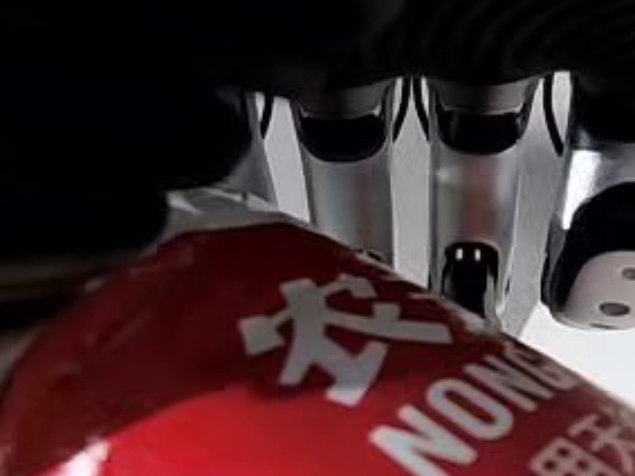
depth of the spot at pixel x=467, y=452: 6.5 centimetres.
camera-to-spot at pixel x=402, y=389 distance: 7.0 centimetres.
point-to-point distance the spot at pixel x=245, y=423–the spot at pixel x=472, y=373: 2.5 centimetres.
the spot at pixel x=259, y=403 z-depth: 7.0 centimetres.
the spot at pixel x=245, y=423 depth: 6.9 centimetres.
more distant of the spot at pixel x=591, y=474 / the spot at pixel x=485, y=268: The spot at pixel x=485, y=268.
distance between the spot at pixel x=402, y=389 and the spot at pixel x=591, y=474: 2.1 centimetres.
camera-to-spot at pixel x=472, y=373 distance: 7.3 centimetres.
